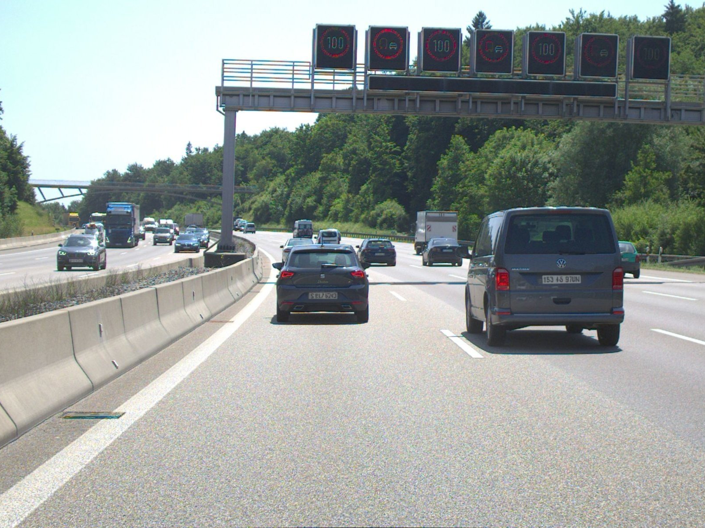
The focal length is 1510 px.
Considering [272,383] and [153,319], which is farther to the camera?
[153,319]

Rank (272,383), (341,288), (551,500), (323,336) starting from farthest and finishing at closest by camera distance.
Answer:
(341,288)
(323,336)
(272,383)
(551,500)

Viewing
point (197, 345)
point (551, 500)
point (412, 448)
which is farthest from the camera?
point (197, 345)

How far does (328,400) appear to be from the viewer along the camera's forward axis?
47.0ft

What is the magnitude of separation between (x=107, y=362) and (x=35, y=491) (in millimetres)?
6568

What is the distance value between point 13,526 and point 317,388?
24.8 ft

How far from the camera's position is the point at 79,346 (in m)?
14.6

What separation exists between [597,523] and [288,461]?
9.07 ft

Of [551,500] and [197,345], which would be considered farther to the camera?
[197,345]

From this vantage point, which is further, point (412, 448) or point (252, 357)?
point (252, 357)

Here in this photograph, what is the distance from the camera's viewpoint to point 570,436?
11.8 meters

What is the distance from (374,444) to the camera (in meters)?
11.3

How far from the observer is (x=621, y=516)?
8.32 metres

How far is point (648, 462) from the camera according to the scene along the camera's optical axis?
10432mm

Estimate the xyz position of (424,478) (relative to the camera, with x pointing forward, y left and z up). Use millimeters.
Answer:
(9673, -461, -1368)

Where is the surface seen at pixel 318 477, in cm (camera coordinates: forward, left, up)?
(970, 22, -136)

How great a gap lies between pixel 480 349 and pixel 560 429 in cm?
852

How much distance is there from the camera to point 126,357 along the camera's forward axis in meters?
16.9

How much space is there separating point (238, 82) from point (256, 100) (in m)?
0.99

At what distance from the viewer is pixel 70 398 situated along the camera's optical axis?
13282 millimetres

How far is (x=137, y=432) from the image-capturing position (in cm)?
1189

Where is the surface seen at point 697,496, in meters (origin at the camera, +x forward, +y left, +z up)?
(9.00, -2.06, -1.38)

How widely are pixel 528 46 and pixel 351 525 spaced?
49769 millimetres
